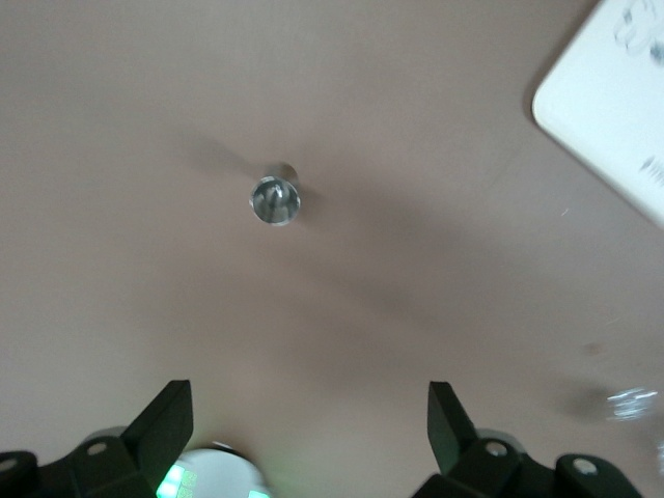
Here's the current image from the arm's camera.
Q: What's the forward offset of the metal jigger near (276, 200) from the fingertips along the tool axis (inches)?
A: 9.6
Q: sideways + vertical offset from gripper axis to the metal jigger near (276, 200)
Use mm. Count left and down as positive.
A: [48, -93]
